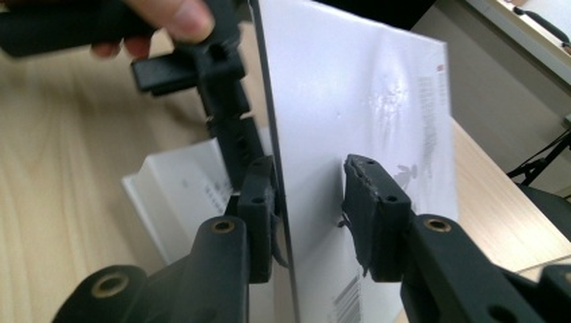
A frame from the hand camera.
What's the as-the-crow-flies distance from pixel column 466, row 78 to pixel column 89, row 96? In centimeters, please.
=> 153.6 centimeters
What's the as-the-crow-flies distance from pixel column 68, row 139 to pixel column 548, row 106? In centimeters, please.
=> 156.3 centimeters
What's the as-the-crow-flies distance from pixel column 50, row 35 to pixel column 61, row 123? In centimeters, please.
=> 6.4 centimeters
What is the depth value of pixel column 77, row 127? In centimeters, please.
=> 19.2 centimeters
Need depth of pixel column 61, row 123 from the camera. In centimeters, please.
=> 18.9 centimeters
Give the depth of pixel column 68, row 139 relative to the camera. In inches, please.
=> 7.3 inches
